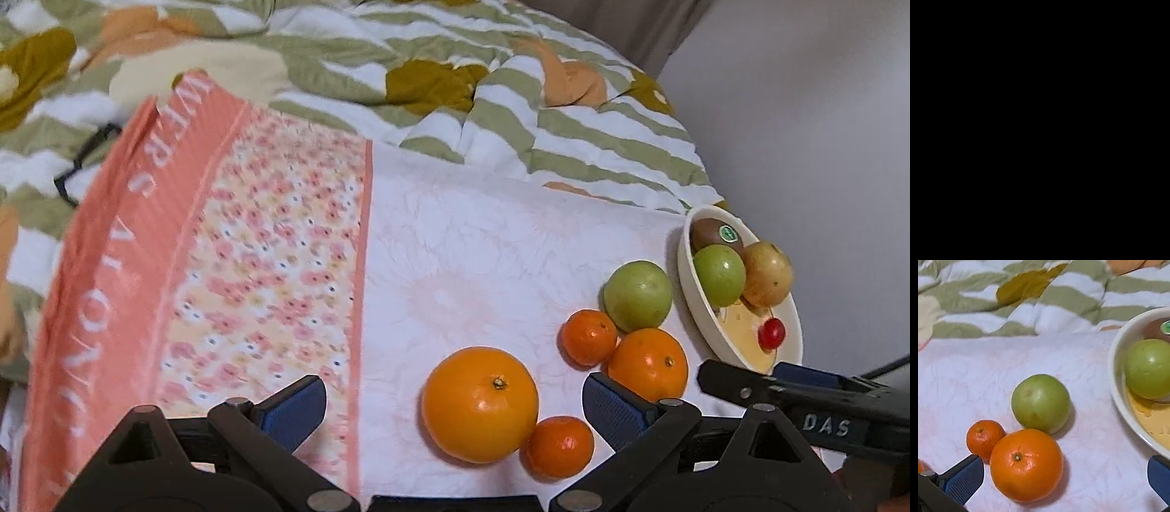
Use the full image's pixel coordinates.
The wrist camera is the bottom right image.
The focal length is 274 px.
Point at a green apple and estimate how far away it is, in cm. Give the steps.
Position in the image: (1041, 404)
Opposite edges: (1012, 395), (1072, 410)
Apparent span = √((1072 − 1012)² + (410 − 395)²) = 62 px
True span ≈ 5.4 cm
Depth = focal length × true span ÷ apparent span = 274 × 5.4 ÷ 62 = 23.9 cm
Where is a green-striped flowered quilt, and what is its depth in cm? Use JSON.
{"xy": [1024, 278], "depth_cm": 68.0}
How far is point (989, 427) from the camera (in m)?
0.228
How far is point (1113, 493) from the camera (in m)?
0.216
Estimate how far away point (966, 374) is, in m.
0.299
